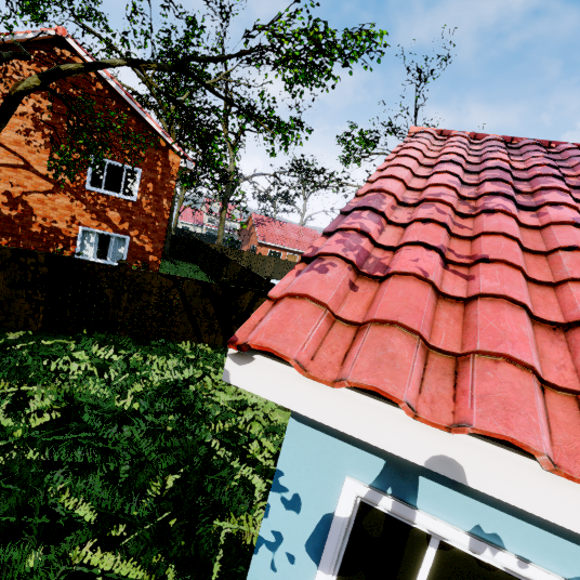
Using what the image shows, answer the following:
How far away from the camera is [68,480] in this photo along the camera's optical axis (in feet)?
16.6

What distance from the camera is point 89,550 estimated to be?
4.33 meters

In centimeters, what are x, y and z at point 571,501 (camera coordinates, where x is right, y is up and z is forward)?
(116, -87, 145)

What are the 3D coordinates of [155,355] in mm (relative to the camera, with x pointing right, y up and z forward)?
(-4075, -1982, 10293)

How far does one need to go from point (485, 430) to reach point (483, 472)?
25cm

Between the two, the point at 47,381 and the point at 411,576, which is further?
the point at 47,381

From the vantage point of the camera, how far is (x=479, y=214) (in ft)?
11.1

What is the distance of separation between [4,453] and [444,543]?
6.28 meters

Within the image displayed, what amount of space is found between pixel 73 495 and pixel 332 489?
4480 millimetres

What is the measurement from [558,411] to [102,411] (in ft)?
25.3

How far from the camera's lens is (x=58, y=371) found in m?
7.68

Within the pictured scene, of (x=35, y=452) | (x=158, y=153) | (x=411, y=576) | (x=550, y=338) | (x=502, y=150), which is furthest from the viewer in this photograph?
(x=158, y=153)

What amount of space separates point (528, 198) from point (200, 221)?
76892 mm

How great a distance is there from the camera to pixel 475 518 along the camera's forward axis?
7.05ft

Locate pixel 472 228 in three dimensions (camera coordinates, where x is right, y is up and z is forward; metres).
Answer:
(1.64, 0.55, 3.19)

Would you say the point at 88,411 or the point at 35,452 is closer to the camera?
the point at 35,452

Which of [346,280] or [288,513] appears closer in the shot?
[346,280]

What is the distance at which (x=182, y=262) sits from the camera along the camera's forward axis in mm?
32751

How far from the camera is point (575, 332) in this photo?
2.07 metres

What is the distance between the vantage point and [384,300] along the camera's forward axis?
2182 mm

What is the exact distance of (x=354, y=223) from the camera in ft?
9.82

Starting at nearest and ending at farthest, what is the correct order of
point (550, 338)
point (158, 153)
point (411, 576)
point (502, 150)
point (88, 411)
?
1. point (550, 338)
2. point (411, 576)
3. point (502, 150)
4. point (88, 411)
5. point (158, 153)

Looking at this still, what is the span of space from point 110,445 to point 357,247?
5833 millimetres
